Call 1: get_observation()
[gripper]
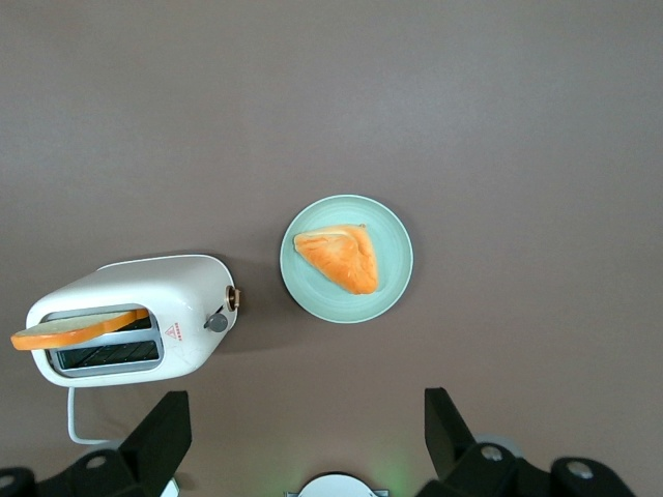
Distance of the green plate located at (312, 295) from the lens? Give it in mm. The camera is 631 mm from the green plate located at (312, 295).
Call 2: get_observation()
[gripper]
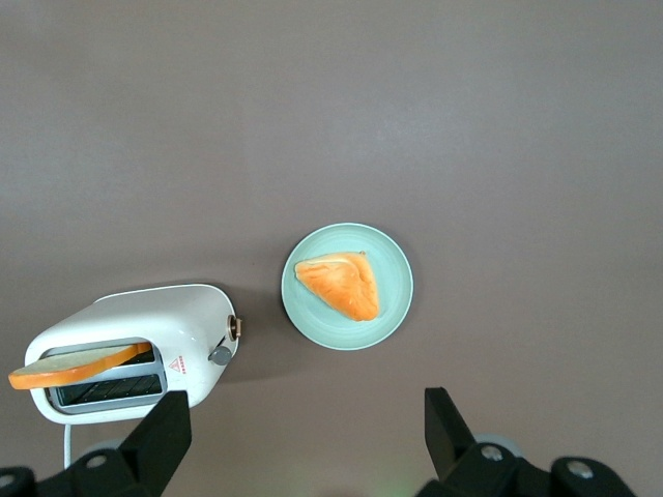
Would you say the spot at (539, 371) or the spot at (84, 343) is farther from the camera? The spot at (539, 371) is the farther one.
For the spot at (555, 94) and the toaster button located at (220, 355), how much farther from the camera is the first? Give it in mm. About 97 mm.
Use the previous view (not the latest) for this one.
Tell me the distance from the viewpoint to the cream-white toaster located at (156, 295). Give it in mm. It's 476 mm away.
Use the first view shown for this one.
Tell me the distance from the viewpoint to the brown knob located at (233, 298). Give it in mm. About 600 mm.
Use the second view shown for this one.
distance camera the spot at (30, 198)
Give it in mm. Estimated at 604 mm.
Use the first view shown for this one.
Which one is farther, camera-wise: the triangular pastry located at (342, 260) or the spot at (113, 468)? It's the triangular pastry located at (342, 260).
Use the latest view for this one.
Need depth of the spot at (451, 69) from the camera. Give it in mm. Close to 581 mm.
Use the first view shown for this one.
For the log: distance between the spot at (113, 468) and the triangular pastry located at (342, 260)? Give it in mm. It comes to 492 mm.
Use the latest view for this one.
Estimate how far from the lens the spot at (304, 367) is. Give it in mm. I'd estimate 653 mm.
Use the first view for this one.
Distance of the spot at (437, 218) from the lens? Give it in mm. The camera is 611 mm from the spot at (437, 218).
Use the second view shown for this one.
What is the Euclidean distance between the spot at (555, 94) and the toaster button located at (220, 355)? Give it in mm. 601 mm
